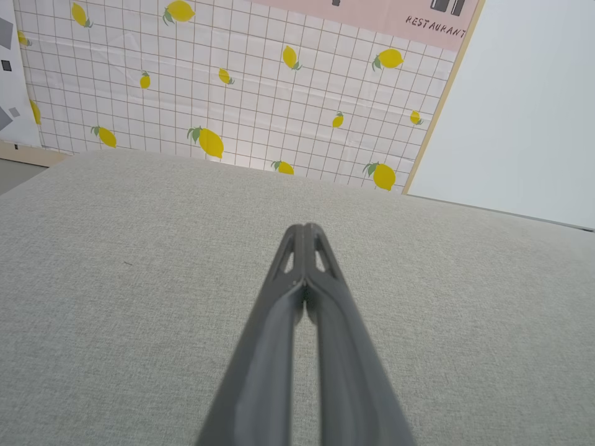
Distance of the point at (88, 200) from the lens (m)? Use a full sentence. The point at (88, 200) is at a depth of 0.332 m.
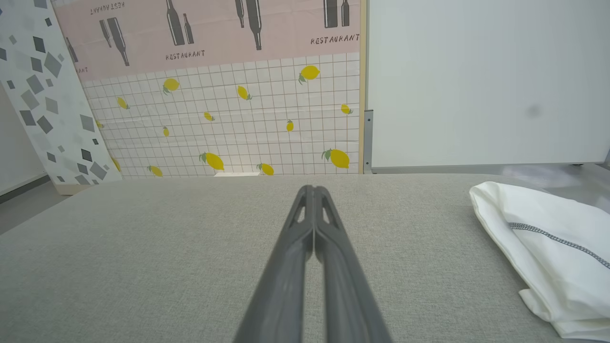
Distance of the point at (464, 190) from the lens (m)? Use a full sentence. The point at (464, 190) is at a depth of 0.415 m.
